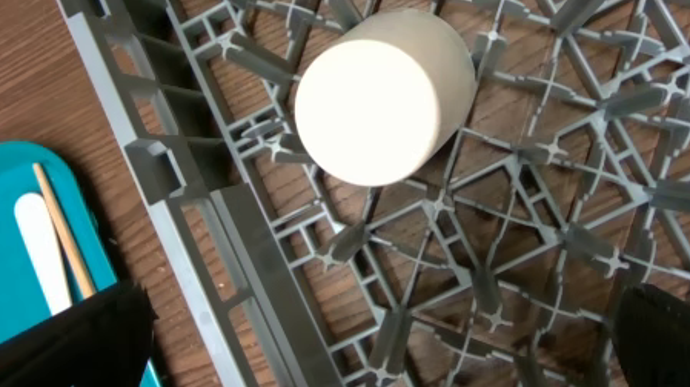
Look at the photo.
<question>width of the small white cup located at x=384, y=95? Reply in plain English.</question>
<answer>I'd say 5.5 cm.</answer>
<question>What's the depth to the small white cup located at x=384, y=95? Reply in plain English.</question>
<answer>I'd estimate 18.5 cm.</answer>
